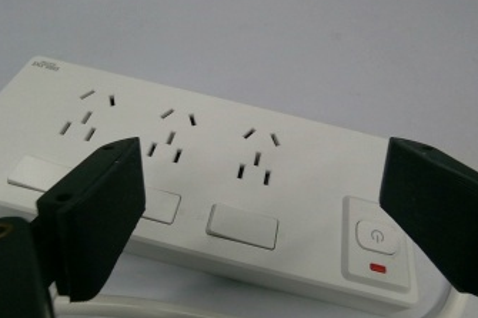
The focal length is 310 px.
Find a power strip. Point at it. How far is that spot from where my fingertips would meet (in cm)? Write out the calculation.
Where the fingertips would meet: pixel (270, 158), depth ≈ 11.2 cm
Power strip: pixel (264, 216), depth ≈ 13.5 cm
Forward = object depth − fingertip depth = 13.5 − 11.2 = 2.3 cm
Right of the fingertips ≈ 0.0 cm
Down from the fingertips ≈ 2.6 cm
Straight-line distance = √(forward² + right² + down²) = √(2.3² + 0.0² + 2.6²) = 3.5 cm
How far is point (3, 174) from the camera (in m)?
0.135
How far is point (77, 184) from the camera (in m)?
0.073
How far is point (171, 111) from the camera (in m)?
0.165
